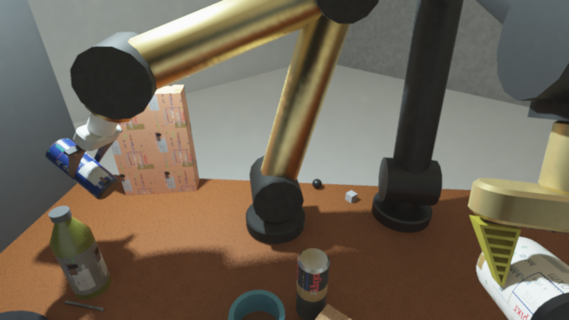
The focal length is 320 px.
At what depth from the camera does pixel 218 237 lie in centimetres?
74.2

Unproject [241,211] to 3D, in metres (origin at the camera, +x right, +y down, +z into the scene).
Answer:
(-0.111, 0.133, 0.824)

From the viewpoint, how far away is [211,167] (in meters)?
2.161

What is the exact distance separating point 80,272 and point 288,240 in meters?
0.405

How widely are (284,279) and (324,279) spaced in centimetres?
15.3

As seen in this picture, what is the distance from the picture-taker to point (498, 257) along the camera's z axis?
30.6 centimetres

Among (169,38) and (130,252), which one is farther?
(130,252)

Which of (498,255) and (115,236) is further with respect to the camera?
(115,236)

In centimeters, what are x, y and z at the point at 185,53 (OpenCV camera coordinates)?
(-15.0, -16.2, 48.2)

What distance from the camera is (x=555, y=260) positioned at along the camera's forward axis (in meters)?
0.295

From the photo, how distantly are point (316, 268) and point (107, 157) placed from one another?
2220mm

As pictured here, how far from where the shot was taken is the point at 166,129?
795 millimetres

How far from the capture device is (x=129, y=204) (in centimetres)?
84.6

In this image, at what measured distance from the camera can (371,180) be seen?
79.81 inches

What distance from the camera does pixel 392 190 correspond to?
71.8 centimetres

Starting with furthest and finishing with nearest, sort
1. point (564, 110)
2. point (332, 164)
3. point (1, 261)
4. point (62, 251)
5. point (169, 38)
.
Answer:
point (332, 164) > point (1, 261) > point (62, 251) > point (169, 38) > point (564, 110)

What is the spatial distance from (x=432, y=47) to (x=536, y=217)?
44.8 centimetres

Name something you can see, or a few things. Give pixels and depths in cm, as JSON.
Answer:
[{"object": "bottle", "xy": [78, 254], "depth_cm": 55.0}, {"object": "can", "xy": [85, 171], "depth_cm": 60.7}, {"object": "box", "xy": [158, 146], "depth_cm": 81.8}]
